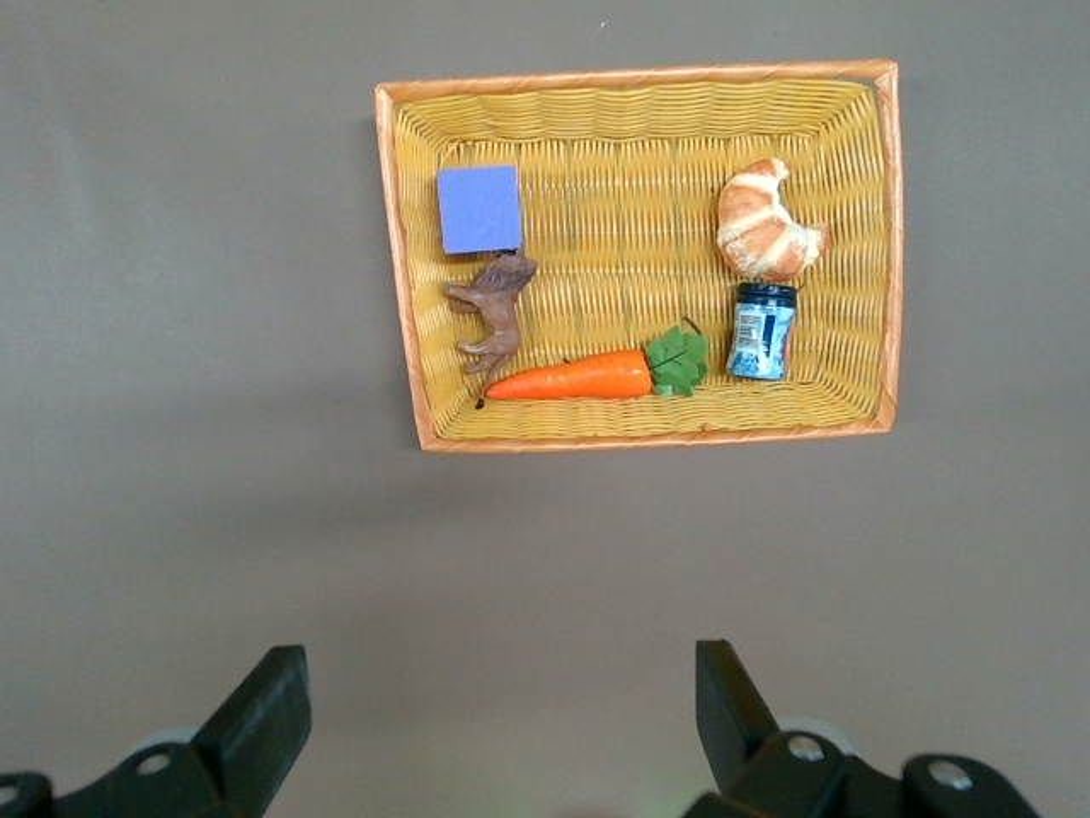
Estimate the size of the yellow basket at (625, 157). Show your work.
True size ≈ 40.1 cm
Edge pixels: (394, 269), (901, 246)
Size in the image = √((901 - 394)² + (269 - 246)²) = 508 px
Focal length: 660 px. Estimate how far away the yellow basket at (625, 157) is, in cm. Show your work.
Distance from the camera = focal length · true size / size in the image = 660 · 40.1 / 508 = 52.1 cm
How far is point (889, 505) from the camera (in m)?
0.611
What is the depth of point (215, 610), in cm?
62.2
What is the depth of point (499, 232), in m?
0.503
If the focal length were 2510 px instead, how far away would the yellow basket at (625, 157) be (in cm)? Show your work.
Distance from the camera = focal length · true size / size in the image = 2510 · 40.1 / 508 = 198.1 cm
